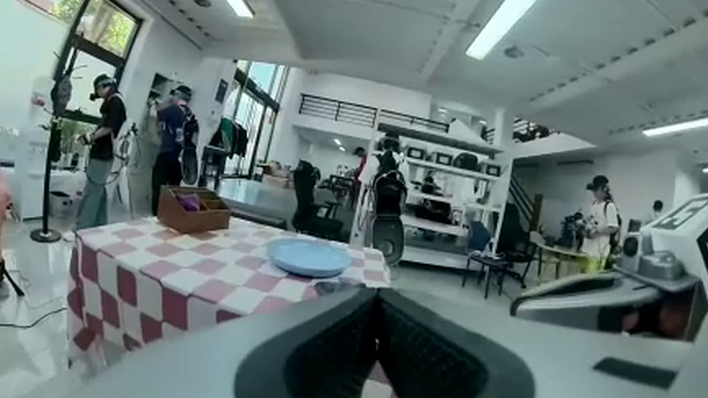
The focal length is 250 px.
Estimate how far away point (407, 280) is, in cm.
269.8
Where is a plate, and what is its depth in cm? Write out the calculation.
Location: (309, 259)
Edges: (269, 254), (349, 263)
Size in pixels = √((349 − 269)² + (263 − 254)²) = 81 px
Real size ≈ 23.4 cm
Distance from the camera = focal length × real size / size in pixels = 250 × 23.4 / 81 = 72.2 cm
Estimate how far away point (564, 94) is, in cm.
294.7
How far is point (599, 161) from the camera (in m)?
4.17
